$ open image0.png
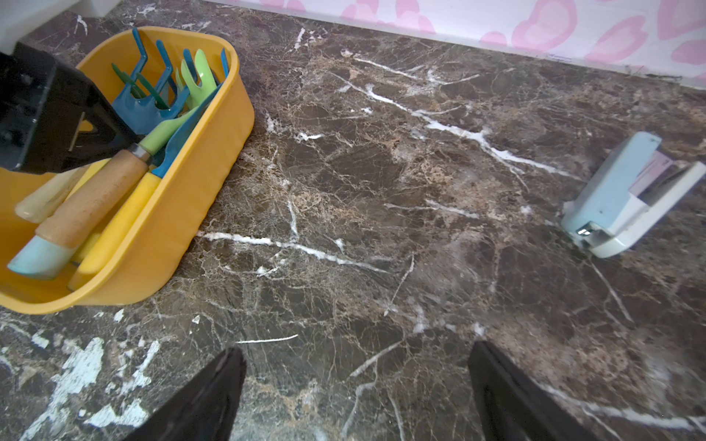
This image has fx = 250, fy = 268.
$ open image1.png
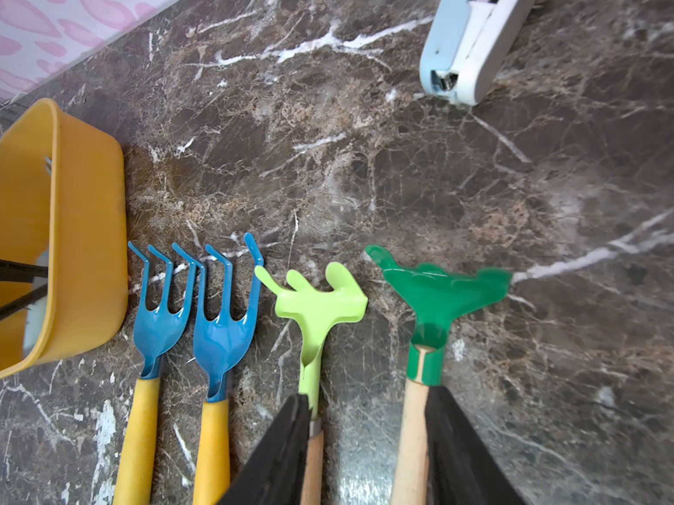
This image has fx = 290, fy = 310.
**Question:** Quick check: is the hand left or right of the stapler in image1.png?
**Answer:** Left.

